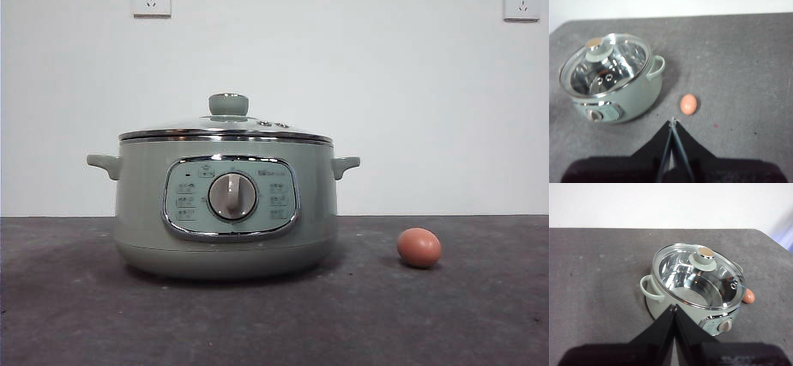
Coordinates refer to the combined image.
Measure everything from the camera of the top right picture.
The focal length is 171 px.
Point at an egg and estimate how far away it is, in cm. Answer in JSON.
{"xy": [688, 103], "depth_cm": 43.6}
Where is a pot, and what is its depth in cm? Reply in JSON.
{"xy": [614, 84], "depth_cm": 52.7}
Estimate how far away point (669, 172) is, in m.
0.184
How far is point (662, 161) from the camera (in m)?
0.079
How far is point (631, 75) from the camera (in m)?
0.536
